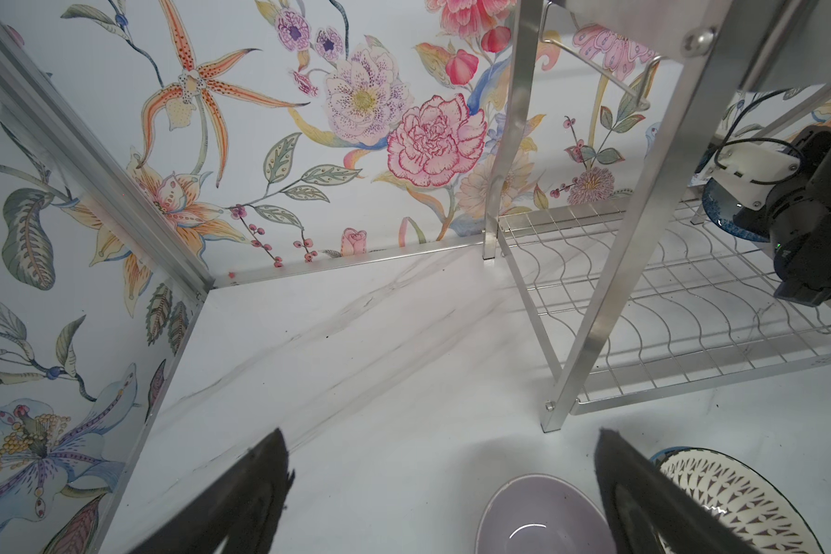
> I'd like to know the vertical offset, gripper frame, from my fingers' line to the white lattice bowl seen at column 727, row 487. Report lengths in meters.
Nudge it 0.195 m down.
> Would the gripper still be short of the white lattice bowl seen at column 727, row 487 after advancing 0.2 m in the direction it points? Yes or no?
No
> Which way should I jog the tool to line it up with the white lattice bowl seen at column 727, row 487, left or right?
Right, that's it.
